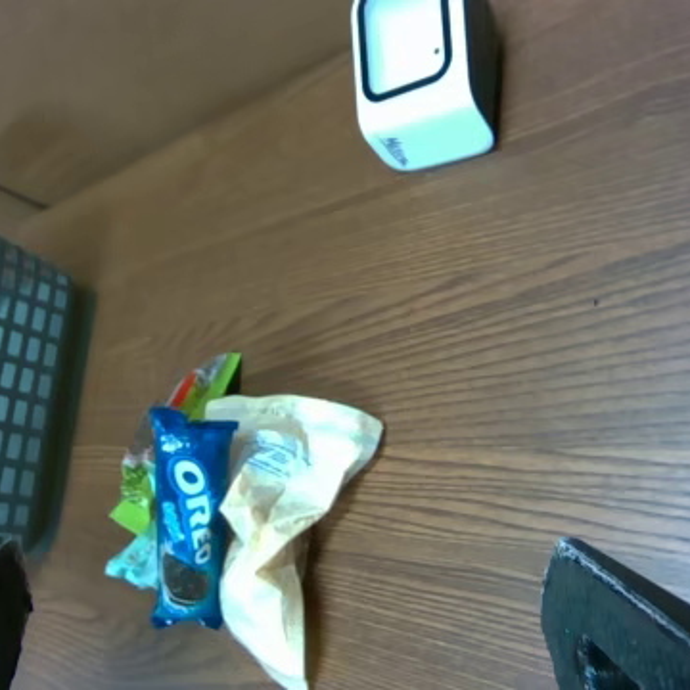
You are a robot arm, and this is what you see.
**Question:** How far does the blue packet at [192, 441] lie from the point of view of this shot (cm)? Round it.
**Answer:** Approx. 42 cm

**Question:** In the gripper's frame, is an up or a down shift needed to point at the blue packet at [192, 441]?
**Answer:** Down

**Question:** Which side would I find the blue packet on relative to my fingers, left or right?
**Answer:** Left

